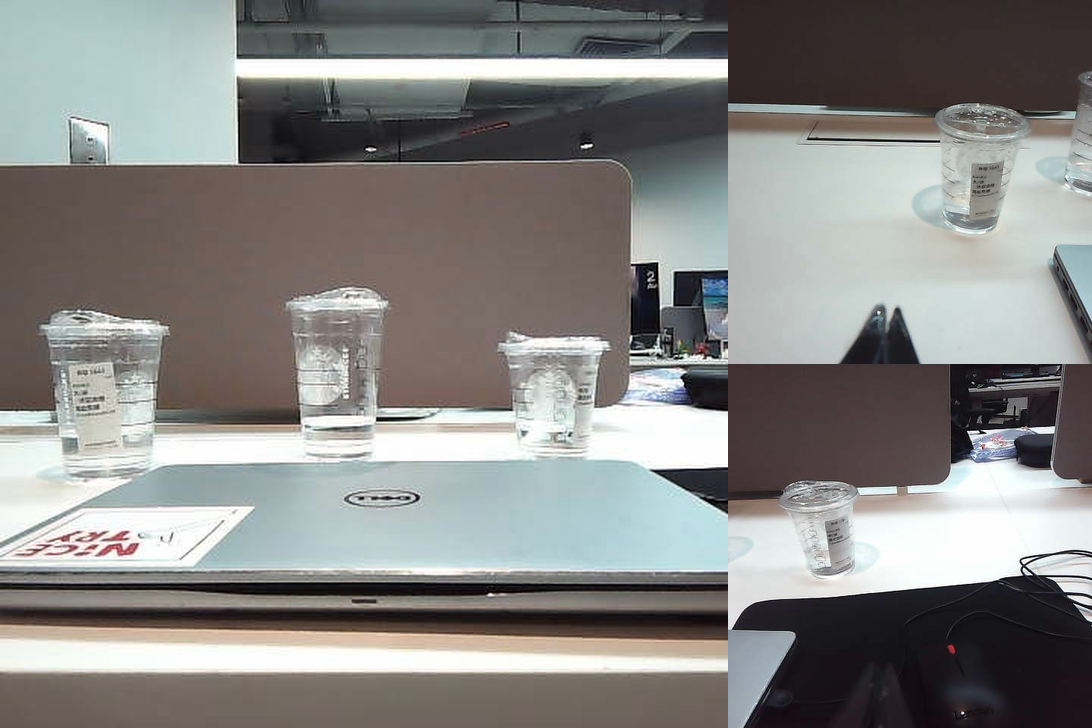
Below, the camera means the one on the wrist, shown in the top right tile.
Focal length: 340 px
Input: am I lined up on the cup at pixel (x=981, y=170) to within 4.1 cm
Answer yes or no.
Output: no
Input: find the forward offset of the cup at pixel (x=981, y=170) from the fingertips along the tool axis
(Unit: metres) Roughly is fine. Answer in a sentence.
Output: Counting only the direction the gripper points, the cup at pixel (x=981, y=170) is ahead of the jaw tips by 0.23 m.
